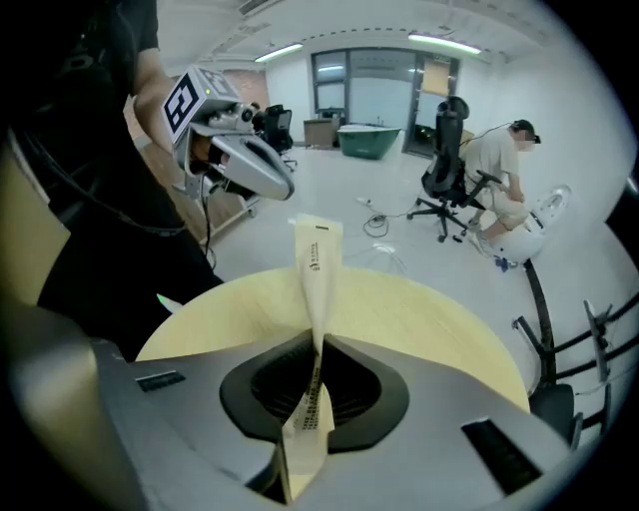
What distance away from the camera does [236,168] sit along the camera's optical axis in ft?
0.533

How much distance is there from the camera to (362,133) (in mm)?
2493

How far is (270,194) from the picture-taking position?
19.6 cm

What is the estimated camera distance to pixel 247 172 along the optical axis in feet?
0.551

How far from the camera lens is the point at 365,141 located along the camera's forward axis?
2.650m

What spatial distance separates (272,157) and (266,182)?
65 mm

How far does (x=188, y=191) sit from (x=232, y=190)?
7.6 cm

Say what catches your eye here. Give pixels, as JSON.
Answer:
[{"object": "sleeve", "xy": [318, 264]}]

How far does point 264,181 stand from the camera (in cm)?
18.0

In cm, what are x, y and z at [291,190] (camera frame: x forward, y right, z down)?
(20.6, -3.7, -9.9)

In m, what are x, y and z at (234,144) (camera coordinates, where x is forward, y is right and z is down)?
(0.159, -0.111, -0.153)

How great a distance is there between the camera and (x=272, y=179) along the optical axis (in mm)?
181

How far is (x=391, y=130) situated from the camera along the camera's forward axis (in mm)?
2359
